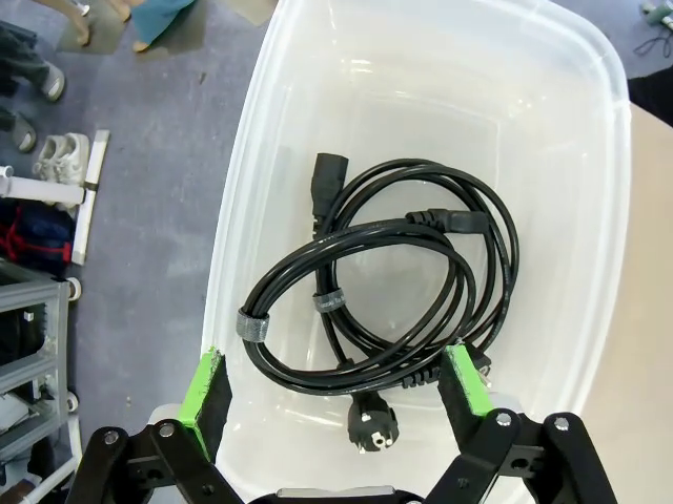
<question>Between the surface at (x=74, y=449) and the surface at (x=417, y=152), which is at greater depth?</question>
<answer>The surface at (x=74, y=449).</answer>
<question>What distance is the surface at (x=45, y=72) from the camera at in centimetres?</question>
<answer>107.2 centimeters.</answer>
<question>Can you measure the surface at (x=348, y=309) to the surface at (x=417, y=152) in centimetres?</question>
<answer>13.0 centimeters.</answer>
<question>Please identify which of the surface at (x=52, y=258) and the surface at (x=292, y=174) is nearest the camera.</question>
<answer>The surface at (x=292, y=174).</answer>
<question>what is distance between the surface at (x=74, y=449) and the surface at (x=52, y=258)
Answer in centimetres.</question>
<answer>85.1 centimeters.</answer>
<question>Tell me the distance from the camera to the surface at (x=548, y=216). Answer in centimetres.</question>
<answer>25.3 centimeters.</answer>
